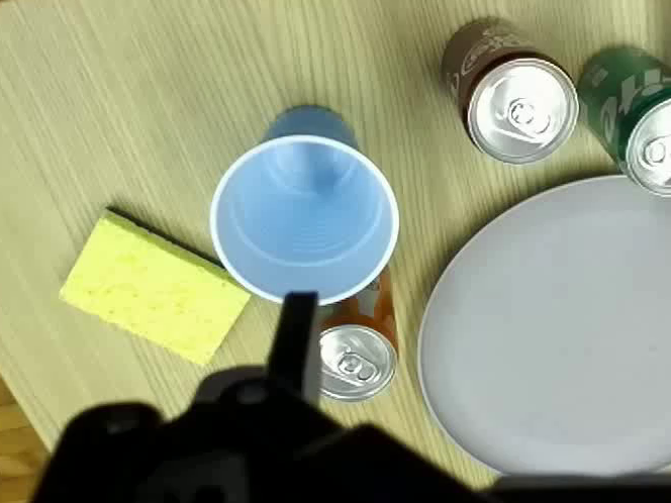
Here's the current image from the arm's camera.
Q1. If the yellow sponge stays put, which way does the blue cup go to reach it, right or left?
A1. Left.

Q2. In which direction, left or right, would the gray plate @ [573, 387] need to slide to be horizontally centred in this wrist-camera image?
A2. Left.

Q3. Which is it in the photo: is the gray plate @ [573, 387] up or down from the blue cup?
A3. Down.

